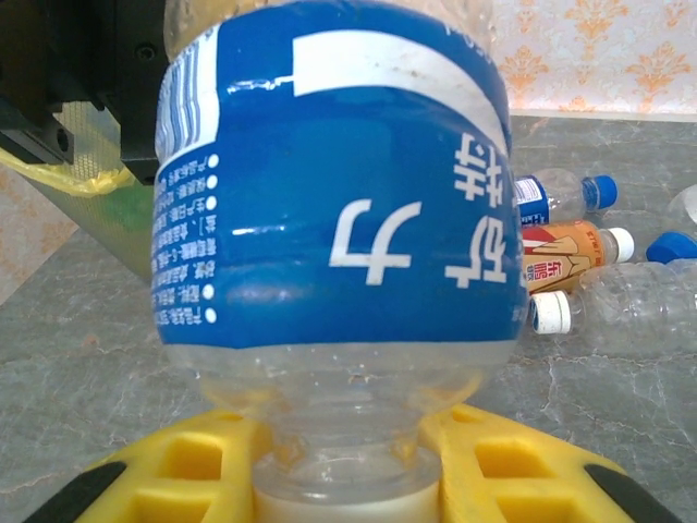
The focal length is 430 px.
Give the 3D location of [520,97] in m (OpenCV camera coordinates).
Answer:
(0.217, -0.209, 0.550)

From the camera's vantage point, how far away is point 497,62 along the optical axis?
53.0cm

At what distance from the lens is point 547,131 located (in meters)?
0.49

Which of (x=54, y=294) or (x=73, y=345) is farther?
(x=54, y=294)

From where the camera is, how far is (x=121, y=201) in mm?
343

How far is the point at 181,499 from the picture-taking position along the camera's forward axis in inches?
2.27

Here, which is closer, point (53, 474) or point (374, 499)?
point (374, 499)

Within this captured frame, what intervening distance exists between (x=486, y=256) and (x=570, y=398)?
29.0 centimetres

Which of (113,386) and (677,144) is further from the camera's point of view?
(677,144)

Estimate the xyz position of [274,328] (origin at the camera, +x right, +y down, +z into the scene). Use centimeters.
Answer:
(-1.0, 0.9, 5.7)

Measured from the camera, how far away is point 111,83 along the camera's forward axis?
0.12 meters

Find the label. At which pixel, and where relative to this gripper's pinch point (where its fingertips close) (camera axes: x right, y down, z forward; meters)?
[332,207], offset (-0.003, -0.042, -0.036)

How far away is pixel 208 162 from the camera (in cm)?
6.3

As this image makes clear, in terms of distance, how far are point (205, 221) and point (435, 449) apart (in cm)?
5.1

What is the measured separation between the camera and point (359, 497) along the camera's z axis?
0.200 feet

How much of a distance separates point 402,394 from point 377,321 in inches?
0.52

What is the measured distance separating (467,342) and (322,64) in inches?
1.79

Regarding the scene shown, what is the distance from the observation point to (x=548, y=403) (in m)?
0.30
